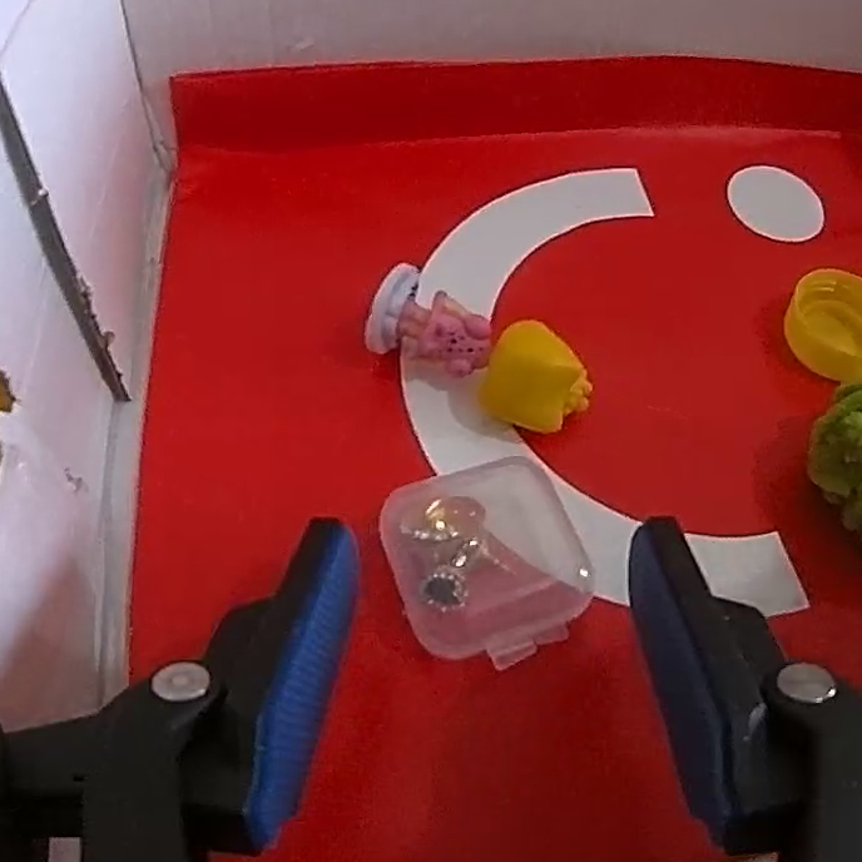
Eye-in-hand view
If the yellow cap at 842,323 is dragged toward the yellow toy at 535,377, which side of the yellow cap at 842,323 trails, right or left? right
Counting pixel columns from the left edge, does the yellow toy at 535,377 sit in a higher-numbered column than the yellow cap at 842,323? no
